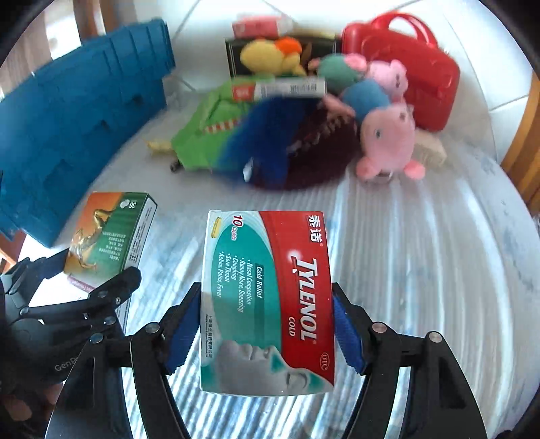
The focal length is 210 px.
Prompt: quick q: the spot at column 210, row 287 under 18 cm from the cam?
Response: Yes

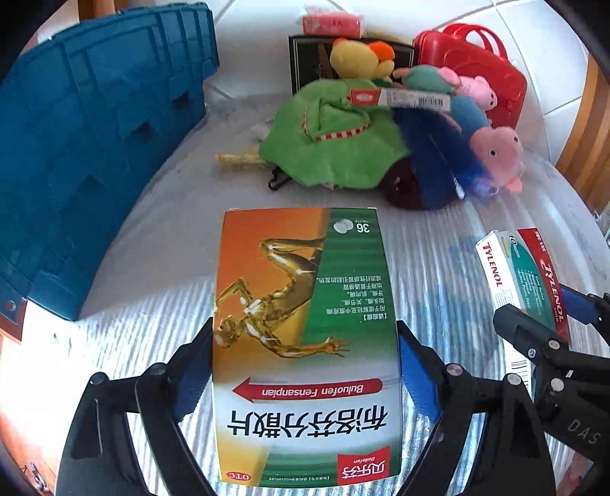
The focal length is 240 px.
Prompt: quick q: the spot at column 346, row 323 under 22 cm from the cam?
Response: Yes

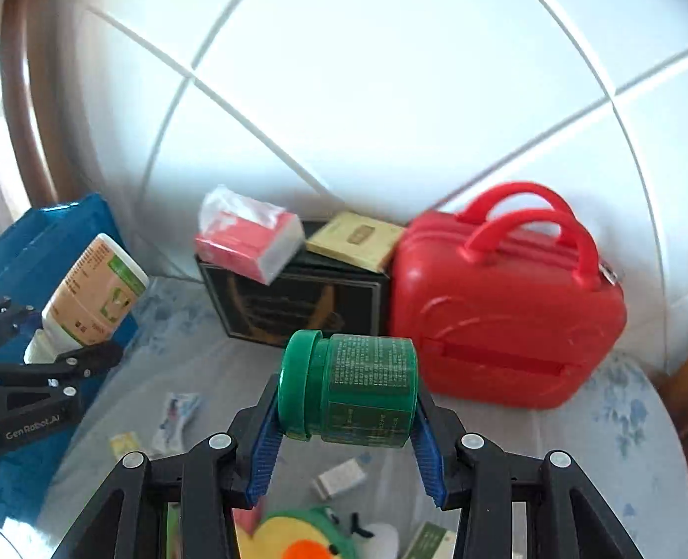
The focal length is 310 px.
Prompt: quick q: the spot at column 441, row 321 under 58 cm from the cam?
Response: Yes

